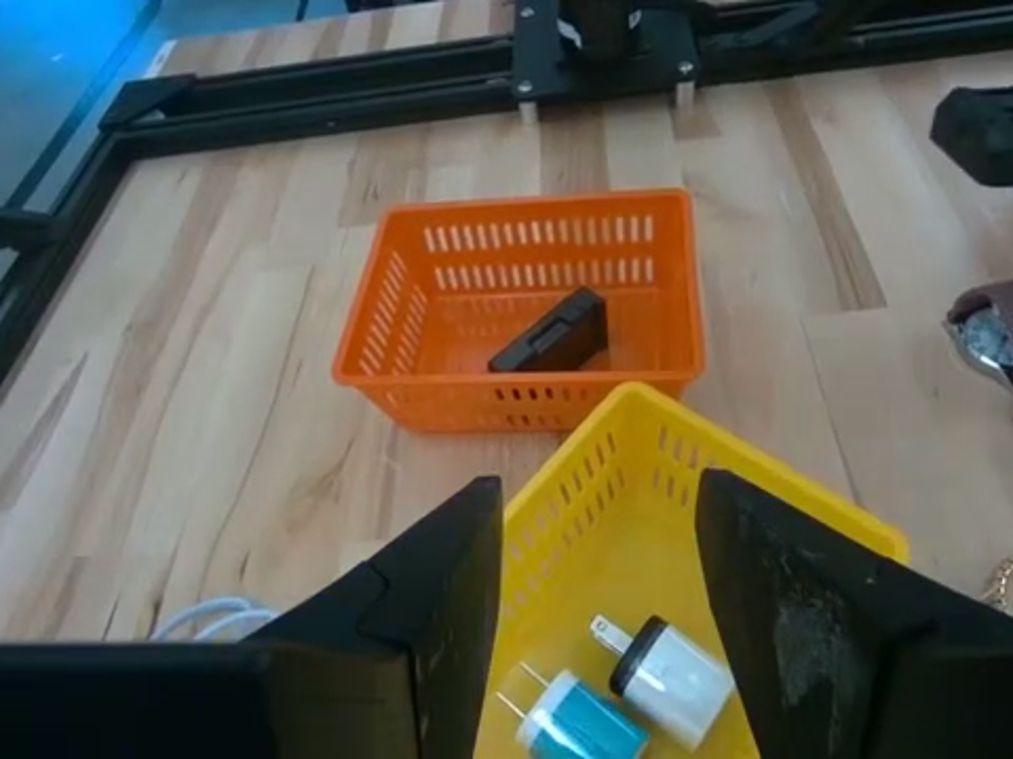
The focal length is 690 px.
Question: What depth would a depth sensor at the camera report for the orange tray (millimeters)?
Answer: ~357 millimetres.

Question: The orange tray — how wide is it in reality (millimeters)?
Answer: ~152 millimetres.

